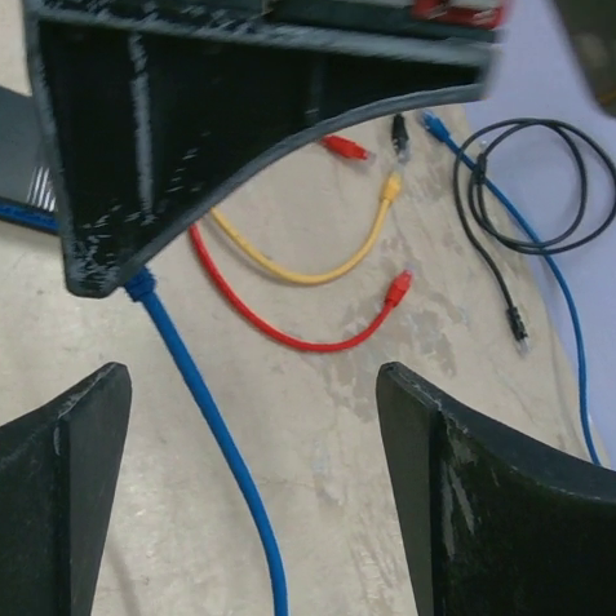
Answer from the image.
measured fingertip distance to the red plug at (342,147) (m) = 0.36
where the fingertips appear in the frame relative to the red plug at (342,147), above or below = below
